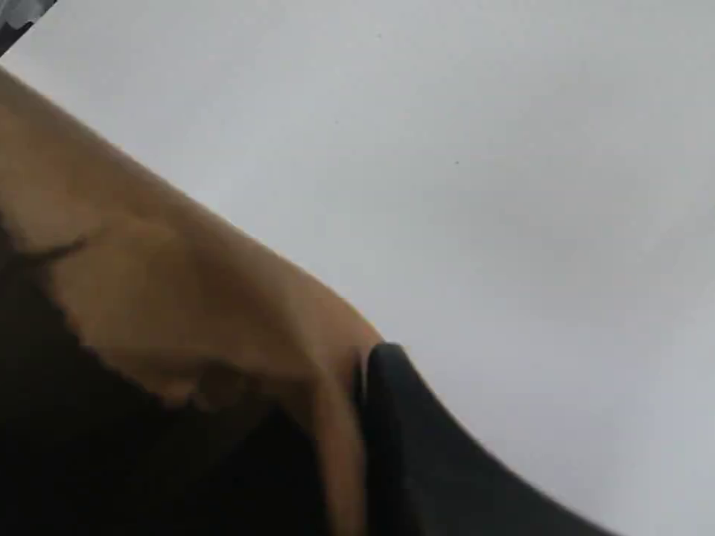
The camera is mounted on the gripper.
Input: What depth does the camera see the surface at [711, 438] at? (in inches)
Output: 10
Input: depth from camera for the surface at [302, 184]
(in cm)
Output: 46
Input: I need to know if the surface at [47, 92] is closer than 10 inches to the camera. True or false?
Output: False.
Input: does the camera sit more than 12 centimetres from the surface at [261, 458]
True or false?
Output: False.
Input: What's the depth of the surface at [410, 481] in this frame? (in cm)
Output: 7
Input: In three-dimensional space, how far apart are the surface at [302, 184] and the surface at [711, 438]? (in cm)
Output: 28
